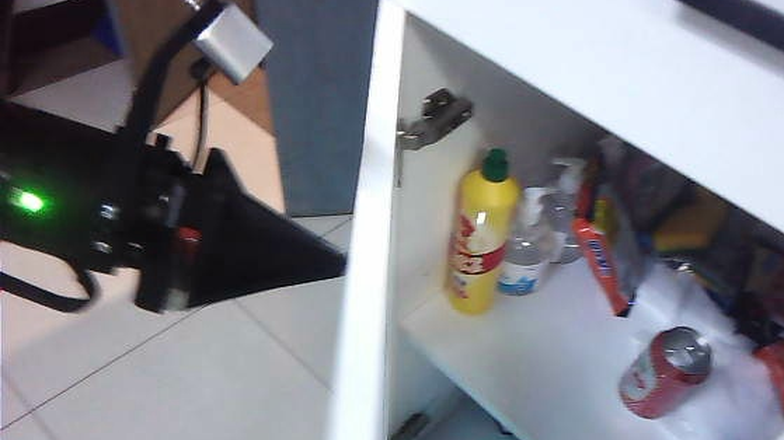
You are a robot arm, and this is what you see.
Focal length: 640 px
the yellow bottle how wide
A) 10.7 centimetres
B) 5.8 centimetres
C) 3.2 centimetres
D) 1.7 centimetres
B
